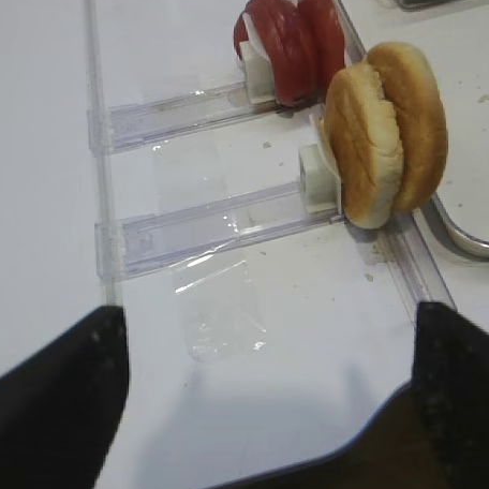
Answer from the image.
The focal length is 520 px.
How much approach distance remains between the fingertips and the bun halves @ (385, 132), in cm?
14.4 cm.
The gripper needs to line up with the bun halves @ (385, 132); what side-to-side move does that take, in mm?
57 mm right.
